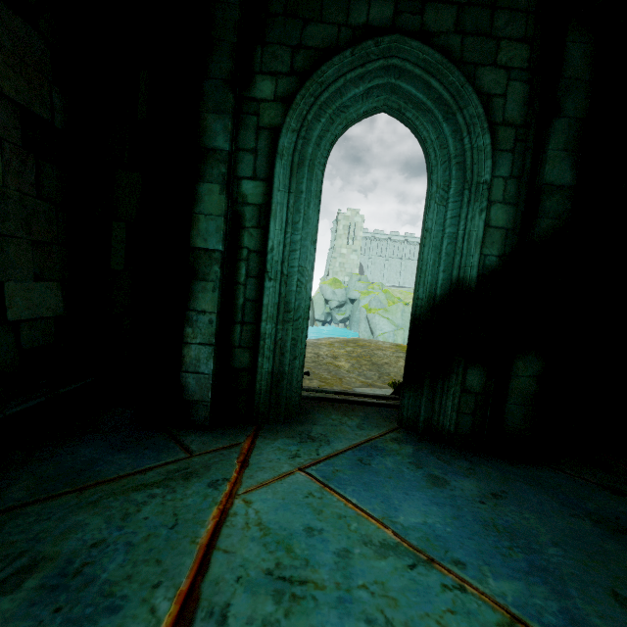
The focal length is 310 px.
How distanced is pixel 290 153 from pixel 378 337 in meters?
34.4

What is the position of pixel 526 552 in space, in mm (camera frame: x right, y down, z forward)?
(1479, 1656, 2176)

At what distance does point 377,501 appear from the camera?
2549 mm

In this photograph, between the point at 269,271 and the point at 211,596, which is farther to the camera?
the point at 269,271

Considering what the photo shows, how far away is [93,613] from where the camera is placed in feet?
4.98

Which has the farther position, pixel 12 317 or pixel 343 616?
pixel 12 317

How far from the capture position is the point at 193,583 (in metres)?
1.72

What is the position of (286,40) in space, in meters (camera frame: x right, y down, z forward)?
(-0.29, -2.89, 3.32)

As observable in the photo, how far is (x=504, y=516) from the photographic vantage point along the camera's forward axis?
252 cm

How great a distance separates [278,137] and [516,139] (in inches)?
101

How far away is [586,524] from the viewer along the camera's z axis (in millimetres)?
2521

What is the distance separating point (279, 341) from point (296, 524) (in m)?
1.85

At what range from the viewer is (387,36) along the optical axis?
3.27m

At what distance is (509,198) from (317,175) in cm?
215

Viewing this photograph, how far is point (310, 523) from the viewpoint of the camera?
223 cm

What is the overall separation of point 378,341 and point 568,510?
14.5 metres

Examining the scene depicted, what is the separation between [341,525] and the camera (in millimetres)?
2246

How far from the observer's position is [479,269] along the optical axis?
3508 mm

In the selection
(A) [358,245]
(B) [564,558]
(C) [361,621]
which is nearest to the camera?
(C) [361,621]

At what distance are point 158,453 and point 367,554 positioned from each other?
6.61ft

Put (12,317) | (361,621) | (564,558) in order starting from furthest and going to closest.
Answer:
(12,317), (564,558), (361,621)

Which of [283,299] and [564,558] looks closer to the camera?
[564,558]

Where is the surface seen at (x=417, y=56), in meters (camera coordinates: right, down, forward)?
(1.11, -2.73, 3.32)
